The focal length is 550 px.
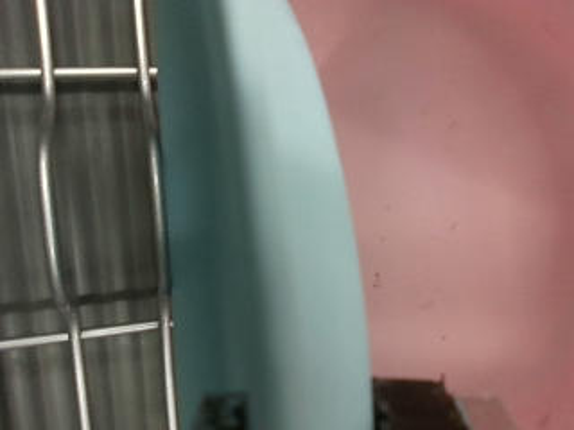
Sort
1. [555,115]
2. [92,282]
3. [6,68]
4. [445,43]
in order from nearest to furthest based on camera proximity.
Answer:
[555,115]
[445,43]
[6,68]
[92,282]

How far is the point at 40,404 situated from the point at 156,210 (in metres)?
0.095

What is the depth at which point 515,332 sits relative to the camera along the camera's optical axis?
0.136 meters

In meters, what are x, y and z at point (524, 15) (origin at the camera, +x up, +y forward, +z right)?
(0.042, 0.116, 0.048)

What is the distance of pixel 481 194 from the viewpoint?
13.7 centimetres

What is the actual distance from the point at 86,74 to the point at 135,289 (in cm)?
8.4

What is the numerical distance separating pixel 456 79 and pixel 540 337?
0.215 ft

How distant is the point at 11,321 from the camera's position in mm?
207

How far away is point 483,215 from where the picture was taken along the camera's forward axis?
0.138 meters

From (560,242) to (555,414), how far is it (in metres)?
0.039

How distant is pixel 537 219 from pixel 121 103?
0.149m

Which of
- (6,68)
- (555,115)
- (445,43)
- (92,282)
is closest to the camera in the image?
(555,115)

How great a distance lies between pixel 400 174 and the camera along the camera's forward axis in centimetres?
15.4

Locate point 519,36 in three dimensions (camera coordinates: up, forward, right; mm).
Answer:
(39, 120, 48)

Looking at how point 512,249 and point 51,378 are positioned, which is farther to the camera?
point 51,378

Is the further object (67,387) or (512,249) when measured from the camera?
(67,387)

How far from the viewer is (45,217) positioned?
6.13 inches

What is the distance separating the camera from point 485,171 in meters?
0.136

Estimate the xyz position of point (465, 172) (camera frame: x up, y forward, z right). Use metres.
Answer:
(0.010, 0.140, 0.043)

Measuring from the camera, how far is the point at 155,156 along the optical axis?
171 mm

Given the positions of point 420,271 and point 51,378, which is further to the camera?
point 51,378

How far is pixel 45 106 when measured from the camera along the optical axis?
0.572 ft

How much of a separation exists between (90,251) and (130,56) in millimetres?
75
